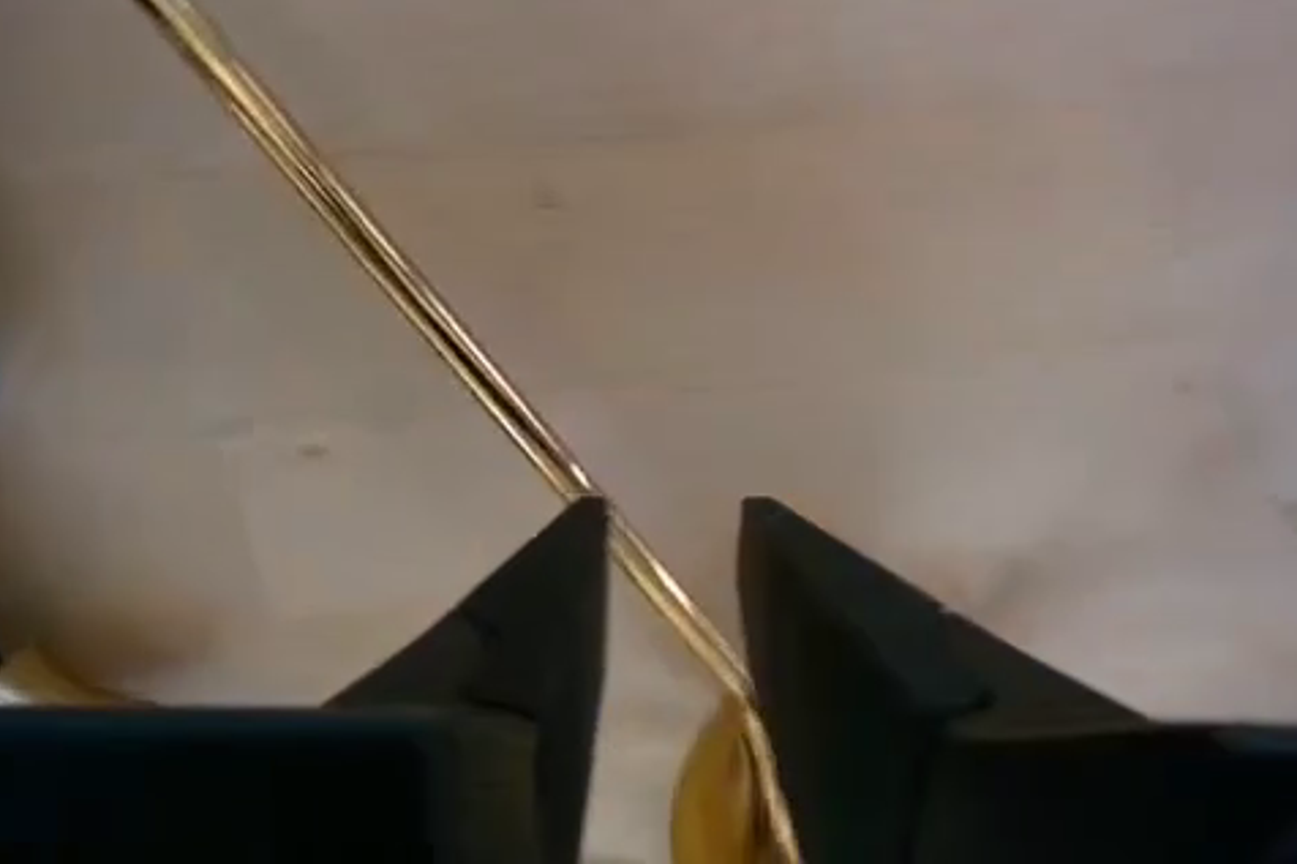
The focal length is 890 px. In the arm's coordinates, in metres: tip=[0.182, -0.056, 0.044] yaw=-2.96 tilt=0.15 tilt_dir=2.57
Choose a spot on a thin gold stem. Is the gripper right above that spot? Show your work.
Thin gold stem: at (311, 173)
Where the gripper would land: (610, 346)
Gap right in the picture ≈ -0.050 m
Gap up in the picture ≈ 0.034 m
Picture right, in the arm's axes = (cos(yaw), sin(yaw)) = (cos(-2.96), sin(-2.96)) = (-0.984, -0.181)
Picture up, in the arm's axes = (-sin(yaw), cos(yaw)) = (0.181, -0.984)
Move = gap right × picture right + gap up × picture up = -0.050 × (-0.984, -0.181) + 0.034 × (0.181, -0.984) = (0.055, -0.024) m
New position = tip + move = (0.182, -0.056) + (0.055, -0.024) = (0.237, -0.080) m
Distance to move = √(0.055² + (-0.024)²) = 0.060 m
Lined up (within 0.02 m)? 0.060 ≥ 0.02, so no
